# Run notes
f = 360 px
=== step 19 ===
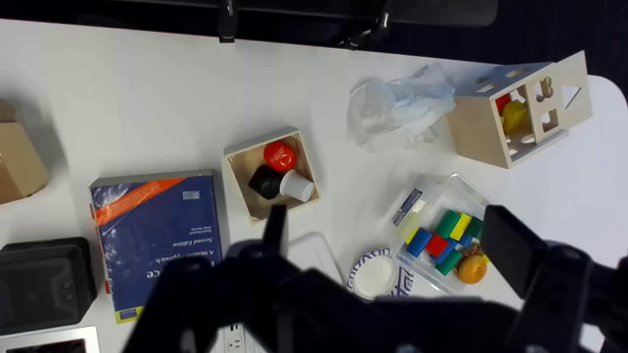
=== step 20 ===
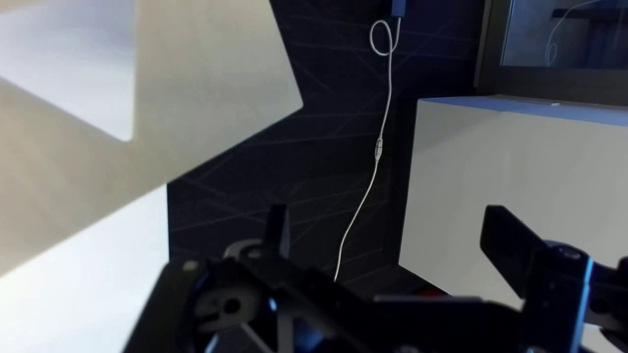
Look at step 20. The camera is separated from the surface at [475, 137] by 45.5 inches.
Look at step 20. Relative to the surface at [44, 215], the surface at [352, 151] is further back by 47.5 inches.
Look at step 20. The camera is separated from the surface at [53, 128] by 4.0 inches.
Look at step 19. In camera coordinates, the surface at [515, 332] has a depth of 3.0 inches.
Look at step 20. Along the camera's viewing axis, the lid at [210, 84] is 4.9 inches out.
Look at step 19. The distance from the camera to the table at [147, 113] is 23.3 inches.
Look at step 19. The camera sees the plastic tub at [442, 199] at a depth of 30.6 inches.
